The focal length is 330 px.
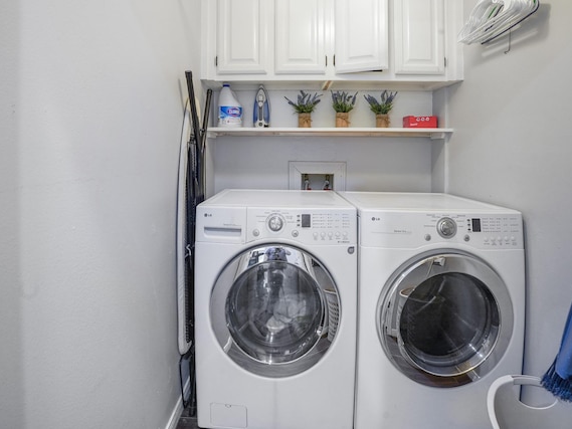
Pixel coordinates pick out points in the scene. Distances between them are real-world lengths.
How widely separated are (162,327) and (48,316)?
0.68 meters

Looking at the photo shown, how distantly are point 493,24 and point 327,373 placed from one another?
5.59 ft

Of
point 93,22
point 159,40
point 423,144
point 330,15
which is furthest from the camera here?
point 423,144

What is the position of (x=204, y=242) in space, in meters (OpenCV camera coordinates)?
(-0.36, 0.12, 1.45)

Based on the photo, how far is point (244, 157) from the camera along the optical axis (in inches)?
91.6

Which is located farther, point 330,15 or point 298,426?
point 330,15

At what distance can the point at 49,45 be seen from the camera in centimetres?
75

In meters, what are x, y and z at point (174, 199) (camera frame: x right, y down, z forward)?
(-0.51, -0.07, 1.52)

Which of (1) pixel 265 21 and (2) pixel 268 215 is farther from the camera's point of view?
(1) pixel 265 21

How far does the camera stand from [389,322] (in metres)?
1.35

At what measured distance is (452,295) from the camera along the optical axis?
1.43 metres

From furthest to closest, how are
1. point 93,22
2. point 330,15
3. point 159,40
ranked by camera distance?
point 330,15 > point 159,40 > point 93,22

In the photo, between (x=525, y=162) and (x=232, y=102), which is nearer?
(x=525, y=162)

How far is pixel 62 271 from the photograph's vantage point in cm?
80

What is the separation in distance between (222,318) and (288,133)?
1.29 m

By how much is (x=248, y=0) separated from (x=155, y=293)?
5.64ft

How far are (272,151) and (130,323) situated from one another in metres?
1.51

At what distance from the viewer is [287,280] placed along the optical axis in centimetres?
150

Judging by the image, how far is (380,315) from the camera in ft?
4.48

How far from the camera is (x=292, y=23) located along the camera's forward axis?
1928 millimetres

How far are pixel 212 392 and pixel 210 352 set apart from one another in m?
0.20

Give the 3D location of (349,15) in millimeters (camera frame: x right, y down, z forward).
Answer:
(369, -1155, 1886)

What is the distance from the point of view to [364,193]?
6.77 feet
